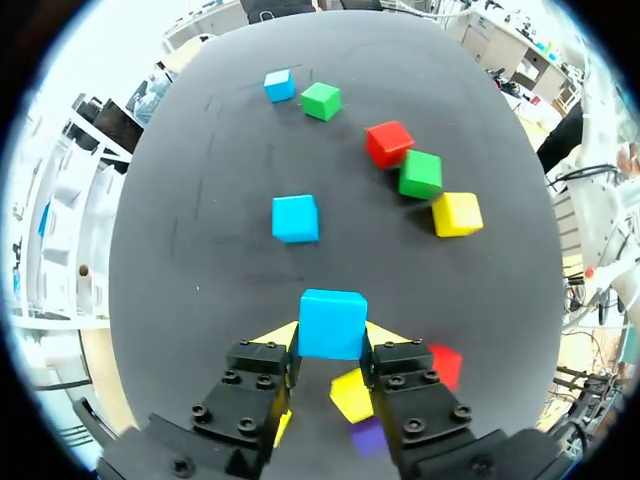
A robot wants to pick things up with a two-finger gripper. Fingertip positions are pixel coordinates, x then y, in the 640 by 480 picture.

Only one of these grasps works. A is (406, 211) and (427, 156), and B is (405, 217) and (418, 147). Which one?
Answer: A

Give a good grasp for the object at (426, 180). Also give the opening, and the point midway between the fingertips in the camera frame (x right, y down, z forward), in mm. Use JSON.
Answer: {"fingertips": [[387, 170], [443, 184]], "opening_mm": 55, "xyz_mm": [80, -61, 175]}

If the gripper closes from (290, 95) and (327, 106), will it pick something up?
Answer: No

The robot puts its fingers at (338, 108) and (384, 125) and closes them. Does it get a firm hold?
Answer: No

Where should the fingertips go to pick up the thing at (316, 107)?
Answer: [[300, 99], [346, 116]]

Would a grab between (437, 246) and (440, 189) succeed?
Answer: No

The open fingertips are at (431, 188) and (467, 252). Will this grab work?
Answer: No

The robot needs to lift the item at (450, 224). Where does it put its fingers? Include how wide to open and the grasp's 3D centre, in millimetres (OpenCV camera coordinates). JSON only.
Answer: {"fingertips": [[444, 261], [460, 182]], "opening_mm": 81, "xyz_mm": [112, -23, 165]}

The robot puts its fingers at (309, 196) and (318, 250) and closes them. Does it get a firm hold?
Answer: Yes

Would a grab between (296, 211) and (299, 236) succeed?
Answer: No

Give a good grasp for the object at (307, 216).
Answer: [[269, 225], [331, 222]]

